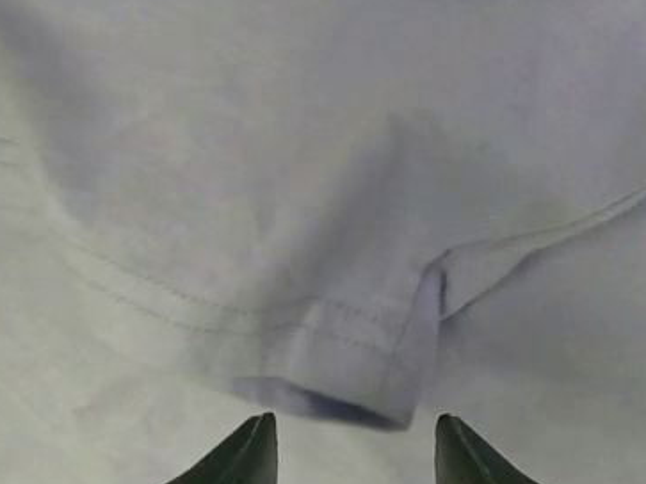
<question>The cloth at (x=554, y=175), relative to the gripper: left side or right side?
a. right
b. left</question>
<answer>a</answer>
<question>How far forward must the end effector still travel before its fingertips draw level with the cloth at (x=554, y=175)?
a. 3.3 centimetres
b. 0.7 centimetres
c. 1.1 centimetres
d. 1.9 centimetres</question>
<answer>a</answer>
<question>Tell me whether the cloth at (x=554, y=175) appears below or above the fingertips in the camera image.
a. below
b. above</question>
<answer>b</answer>
